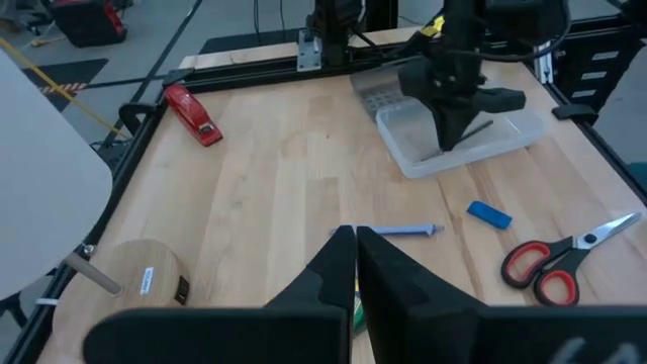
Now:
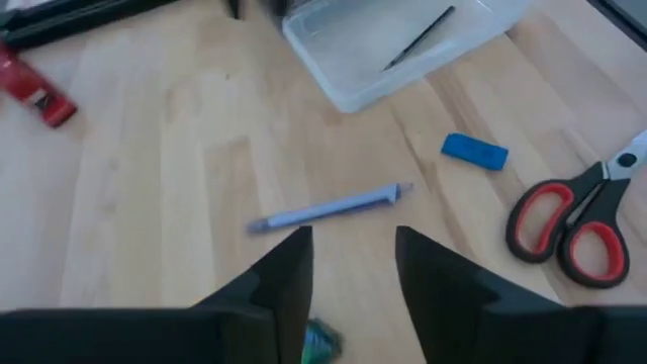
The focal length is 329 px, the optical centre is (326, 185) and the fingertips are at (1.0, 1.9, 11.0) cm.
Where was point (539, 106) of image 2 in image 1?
[539, 195]
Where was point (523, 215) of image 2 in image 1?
[514, 259]
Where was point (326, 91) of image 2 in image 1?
[397, 161]
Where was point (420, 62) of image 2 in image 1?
[464, 154]
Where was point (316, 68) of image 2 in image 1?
[395, 146]
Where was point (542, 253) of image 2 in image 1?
[522, 283]
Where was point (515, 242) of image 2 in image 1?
[506, 274]
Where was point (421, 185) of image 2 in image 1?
[449, 228]
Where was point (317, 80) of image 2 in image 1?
[392, 153]
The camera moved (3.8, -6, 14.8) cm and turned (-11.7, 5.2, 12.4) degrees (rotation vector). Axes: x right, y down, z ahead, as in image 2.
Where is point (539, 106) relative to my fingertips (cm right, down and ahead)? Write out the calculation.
In image 1: (539, 195)
Lens distortion: small
With the camera's turn undone = (539, 195) rotated by (11.7, -5.2, -12.4) degrees = (494, 87)
Shift in x = 494 − 539 = -45 px
Pixels from centre = 494 − 326 = 168 px
Depth = (focal length × move right − pixels from centre × move ahead) ÷ shift = (329 × 3.8 − 168 × 14.8) ÷ (-45) = (1250.2 − 2486.4) ÷ (-45) = -1236.2 ÷ (-45) = 27.5 cm
Right of the camera ≈ 18.0 cm
Down from the camera ≈ -6.7 cm
From the fingertips = (right, down, depth) − fingertips = (18.0, -6.7, 27.5) − (1.0, 1.9, 11.0) = (17.0, -8.6, 16.5) cm
Between the fingers? no
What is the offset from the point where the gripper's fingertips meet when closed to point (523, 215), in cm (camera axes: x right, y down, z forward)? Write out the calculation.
In image 1: (514, 259)
Lens distortion: small
With the camera's turn undone = (514, 259) rotated by (11.7, -5.2, -12.4) degrees = (478, 153)
Shift in y = 153 − 215 = -62 px
Pixels from centre = 153 − 185 = -32 px
Depth = (focal length × move down − pixels from centre × move ahead) ÷ shift = (329 × (-6) − (-32) × 14.8) ÷ (-62) = (-1974 − (-473.6)) ÷ (-62) = -1500.4 ÷ (-62) = 24.2 cm
Right of the camera ≈ 14.7 cm
Down from the camera ≈ 2.3 cm
From the fingertips = (right, down, depth) − fingertips = (14.7, 2.3, 24.2) − (1.0, 1.9, 11.0) = (13.7, 0.4, 13.2) cm
Between the fingers? no
